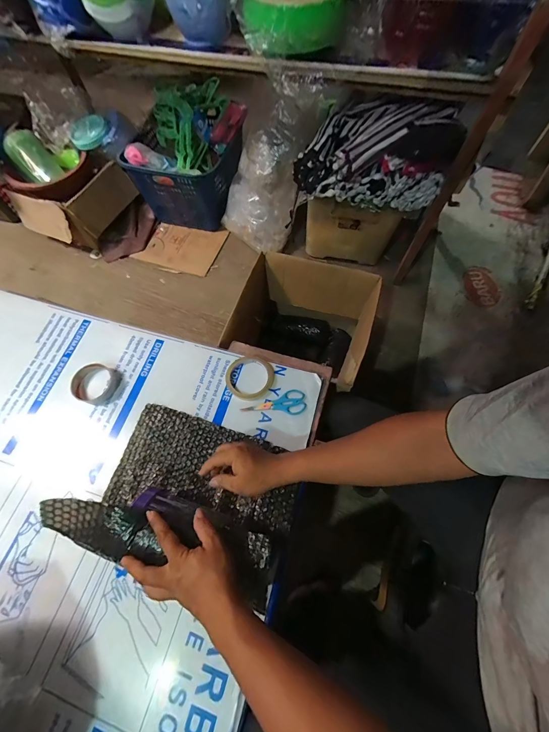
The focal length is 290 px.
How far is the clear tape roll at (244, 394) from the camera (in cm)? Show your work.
Edges: (224, 379), (274, 379)
Physical span ≈ 10.0 cm
Apparent span = 274 - 224 = 50 px
Distance = focal length × physical span / apparent span = 290 × 10.0 / 50 = 58.0 cm
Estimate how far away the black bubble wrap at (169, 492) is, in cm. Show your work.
Edges: (40, 502), (274, 583)
Physical span ≈ 39.4 cm
Apparent span = √((274 - 40)² + (583 - 502)²) = 248 px
Distance = focal length × physical span / apparent span = 290 × 39.4 / 248 = 46.1 cm
